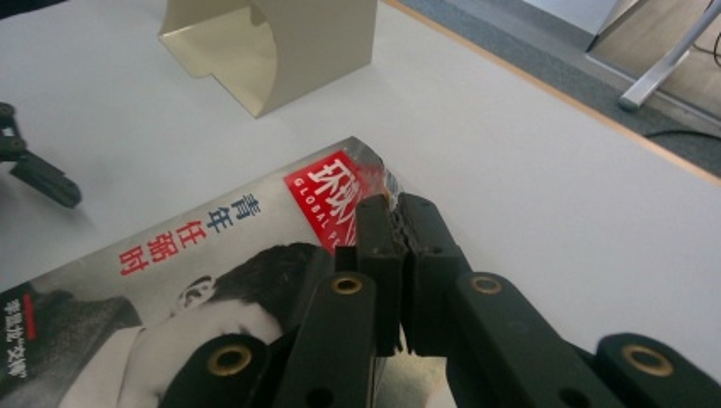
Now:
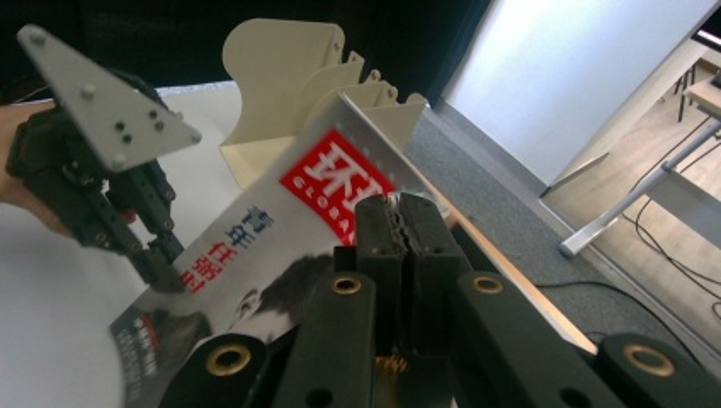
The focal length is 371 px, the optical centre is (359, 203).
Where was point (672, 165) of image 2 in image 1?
out of view
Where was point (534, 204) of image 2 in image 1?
[581, 61]
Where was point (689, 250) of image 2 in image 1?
out of view
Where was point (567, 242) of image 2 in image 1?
[627, 94]
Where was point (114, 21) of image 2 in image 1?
out of view
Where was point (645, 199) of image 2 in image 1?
[720, 21]
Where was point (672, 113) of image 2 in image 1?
out of view
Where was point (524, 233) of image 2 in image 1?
[573, 97]
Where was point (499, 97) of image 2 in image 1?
out of view
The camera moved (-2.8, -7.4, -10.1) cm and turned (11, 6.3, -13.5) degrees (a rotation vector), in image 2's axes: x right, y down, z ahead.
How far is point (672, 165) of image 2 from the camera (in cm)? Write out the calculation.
In image 1: out of view, so can't triangulate
Estimated depth ≈ 147.9 cm
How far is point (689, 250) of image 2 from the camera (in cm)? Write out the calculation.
In image 1: out of view, so can't triangulate
Estimated depth ≈ 188.3 cm
